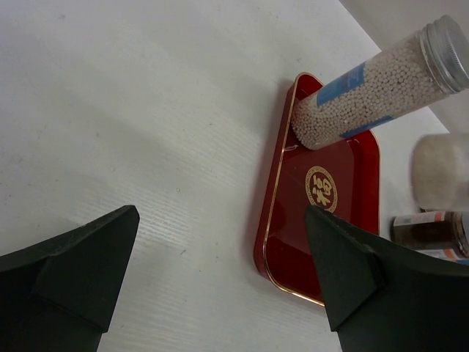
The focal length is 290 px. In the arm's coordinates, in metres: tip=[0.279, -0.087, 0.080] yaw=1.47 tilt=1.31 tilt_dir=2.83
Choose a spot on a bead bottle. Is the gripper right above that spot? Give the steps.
Bead bottle: pixel (374, 91)
Spot straight below the gripper: (164, 230)
Error right in the picture ≈ 0.133 m
Error up in the picture ≈ 0.117 m
Picture right, in the arm's axes = (cos(yaw), sin(yaw)) = (cos(1.47), sin(1.47)) = (0.101, 0.995)
Picture up, in the arm's axes = (-sin(yaw), cos(yaw)) = (-0.995, 0.101)
Move = error right × picture right + error up × picture up = 0.133 × (0.101, 0.995) + 0.117 × (-0.995, 0.101) = (-0.103, 0.144) m
Target = tip + move = (0.279, -0.087) + (-0.103, 0.144) = (0.176, 0.057) m
Distance to move = √((-0.103)² + 0.144²) = 0.177 m
Lined up (within 0.02 m)? 0.177 ≥ 0.02, so no
